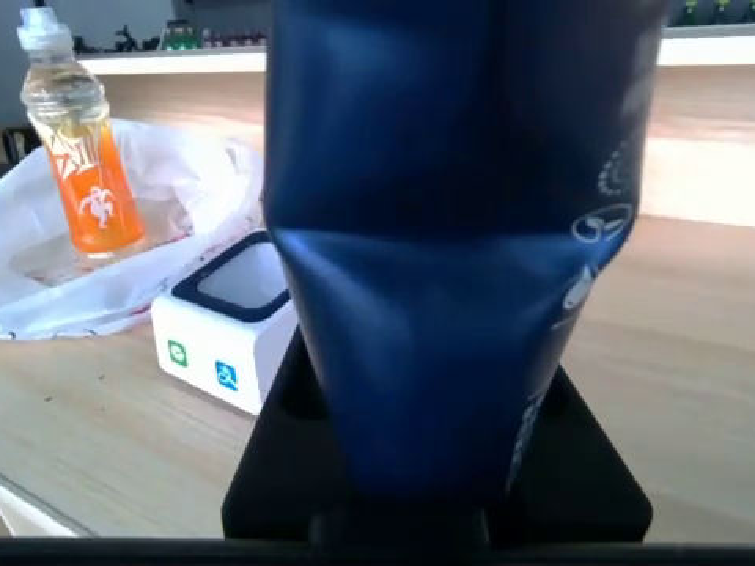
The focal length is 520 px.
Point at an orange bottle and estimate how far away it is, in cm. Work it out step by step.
Location: (62, 91)
Edge pixels: (43, 140), (107, 118)
Apparent size = sqrt((107 - 43)^2 + (140 - 118)^2) = 68 px
Actual size: about 5.9 cm
Depth = focal length * actual size / apparent size = 520 * 5.9 / 68 = 45.1 cm
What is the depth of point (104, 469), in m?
0.293
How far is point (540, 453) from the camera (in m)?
0.075
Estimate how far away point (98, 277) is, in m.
0.416
